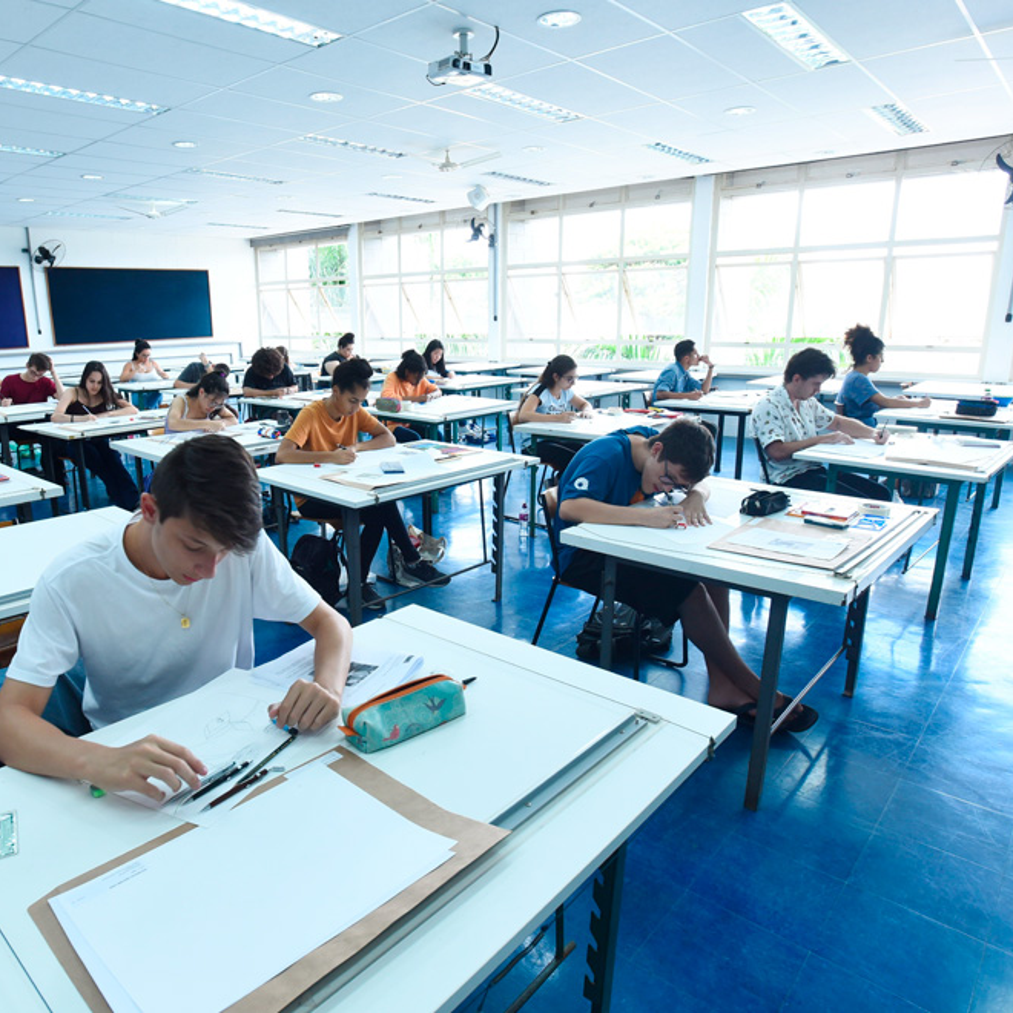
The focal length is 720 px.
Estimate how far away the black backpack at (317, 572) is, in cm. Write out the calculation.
Edges: (331, 538), (331, 606)
True span ≈ 33.6 cm
Span in pixels = 606 - 538 = 68 px
Depth = focal length * true span / span in pixels = 720 * 33.6 / 68 = 355.8 cm
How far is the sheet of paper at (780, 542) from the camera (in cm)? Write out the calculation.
Edges: (728, 536), (841, 553)
True span ≈ 34.5 cm
Span in pixels = sqrt((841 - 728)^2 + (553 - 536)^2) = 114 px
Depth = focal length * true span / span in pixels = 720 * 34.5 / 114 = 217.9 cm
